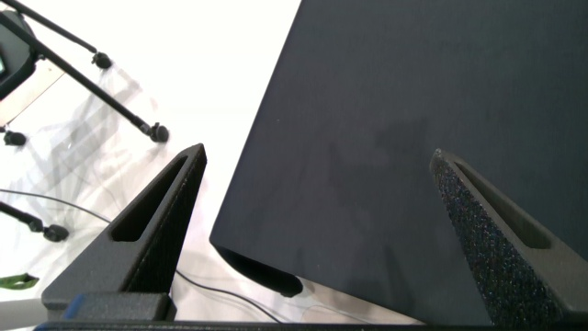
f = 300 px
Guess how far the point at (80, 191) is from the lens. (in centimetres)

139.2 centimetres.

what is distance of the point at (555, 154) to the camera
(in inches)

12.6 inches.

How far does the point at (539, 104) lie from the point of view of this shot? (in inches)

13.4 inches.

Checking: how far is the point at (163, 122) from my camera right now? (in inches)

54.2 inches.

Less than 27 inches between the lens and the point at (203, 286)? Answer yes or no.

No.

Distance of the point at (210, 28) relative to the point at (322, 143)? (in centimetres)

134.0 centimetres.

